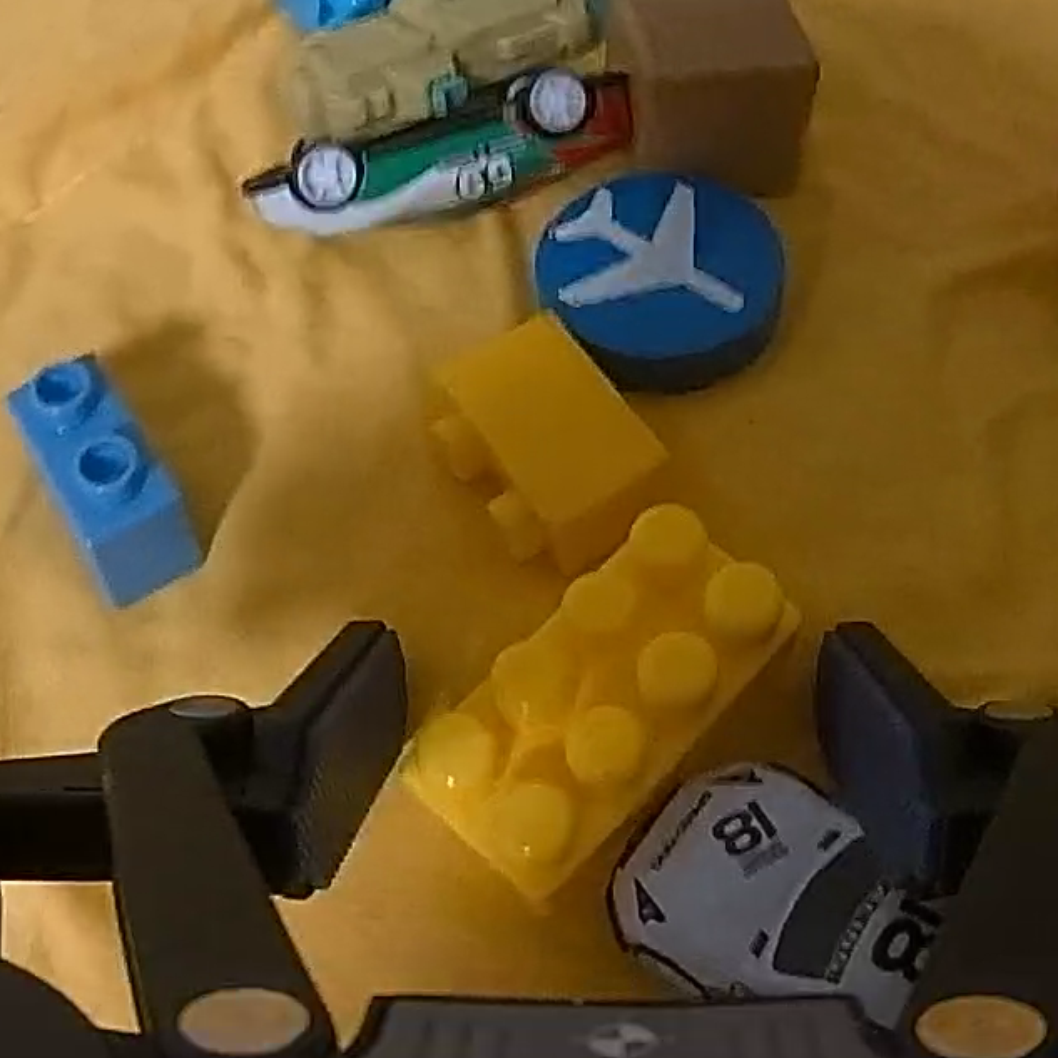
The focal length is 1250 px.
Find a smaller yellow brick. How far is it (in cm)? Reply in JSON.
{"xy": [545, 432], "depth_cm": 17.1}
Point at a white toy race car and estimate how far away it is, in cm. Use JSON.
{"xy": [771, 883], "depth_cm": 12.9}
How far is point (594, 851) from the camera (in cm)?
13.8
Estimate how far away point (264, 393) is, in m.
0.192
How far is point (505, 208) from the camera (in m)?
0.212
